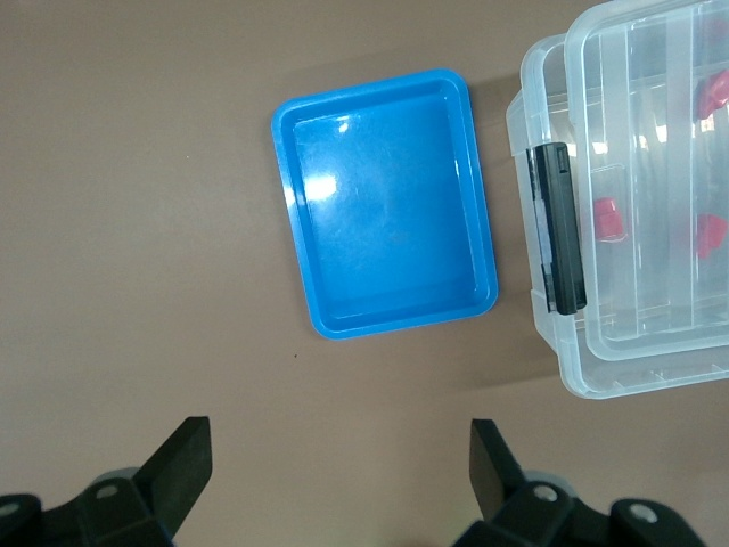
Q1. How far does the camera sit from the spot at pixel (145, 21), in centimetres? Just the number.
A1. 59.6

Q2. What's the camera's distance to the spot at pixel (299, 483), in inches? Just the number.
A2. 27.2

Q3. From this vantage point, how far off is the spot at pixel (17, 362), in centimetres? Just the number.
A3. 67.2

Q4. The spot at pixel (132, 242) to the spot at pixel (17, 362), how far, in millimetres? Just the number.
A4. 269

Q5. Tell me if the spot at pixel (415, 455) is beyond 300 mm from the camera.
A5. Yep

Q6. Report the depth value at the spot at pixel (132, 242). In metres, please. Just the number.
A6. 0.641

